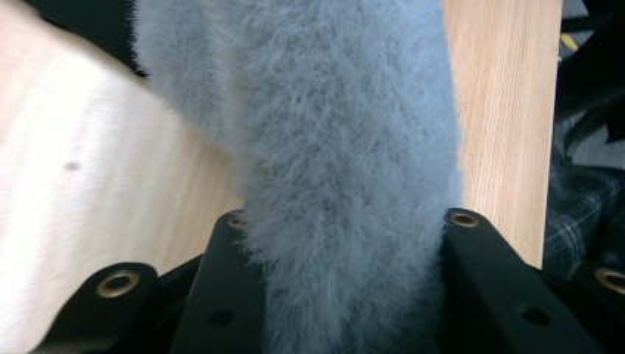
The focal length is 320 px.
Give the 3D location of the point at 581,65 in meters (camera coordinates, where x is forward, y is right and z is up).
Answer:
(0.343, 0.291, 0.121)

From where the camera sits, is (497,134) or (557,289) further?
(497,134)

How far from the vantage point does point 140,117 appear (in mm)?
135

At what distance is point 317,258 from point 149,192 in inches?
3.77

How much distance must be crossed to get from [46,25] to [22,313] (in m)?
0.112

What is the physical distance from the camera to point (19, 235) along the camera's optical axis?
11.5 cm

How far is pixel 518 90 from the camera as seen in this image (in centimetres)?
20.2

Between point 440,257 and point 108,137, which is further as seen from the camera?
point 108,137

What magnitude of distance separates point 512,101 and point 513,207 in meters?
0.068

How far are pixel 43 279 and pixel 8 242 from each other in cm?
1.8

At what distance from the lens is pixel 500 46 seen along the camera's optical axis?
206 millimetres

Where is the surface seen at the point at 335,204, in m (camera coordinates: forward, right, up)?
(0.063, 0.004, -0.005)

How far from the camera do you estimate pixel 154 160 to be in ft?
0.436

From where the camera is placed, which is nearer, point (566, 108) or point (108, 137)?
point (108, 137)

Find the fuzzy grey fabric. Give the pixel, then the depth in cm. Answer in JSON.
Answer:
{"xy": [332, 170], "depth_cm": 6.3}

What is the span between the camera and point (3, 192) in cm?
11.6

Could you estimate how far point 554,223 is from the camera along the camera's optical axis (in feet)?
0.863

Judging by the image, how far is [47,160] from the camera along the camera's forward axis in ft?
0.400
